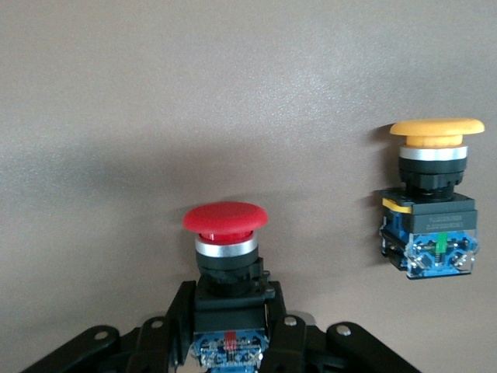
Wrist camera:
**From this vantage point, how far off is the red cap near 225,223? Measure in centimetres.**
12.7 centimetres

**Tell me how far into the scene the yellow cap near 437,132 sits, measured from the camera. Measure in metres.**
0.136 metres

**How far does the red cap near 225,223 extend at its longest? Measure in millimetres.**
37 millimetres

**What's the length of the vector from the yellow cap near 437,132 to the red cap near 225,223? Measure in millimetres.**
104 millimetres

